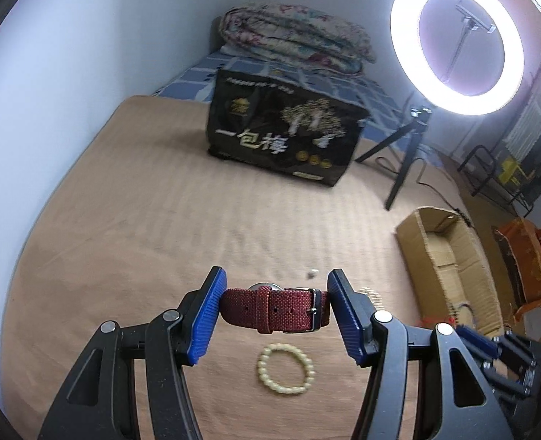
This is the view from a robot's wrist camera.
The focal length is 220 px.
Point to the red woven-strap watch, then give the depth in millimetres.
(274, 309), 93 millimeters
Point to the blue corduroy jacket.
I don't see a blue corduroy jacket.
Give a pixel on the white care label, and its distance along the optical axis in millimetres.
This image doesn't seem to have a white care label in it.
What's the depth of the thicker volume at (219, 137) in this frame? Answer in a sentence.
This photo doesn't show any thicker volume.
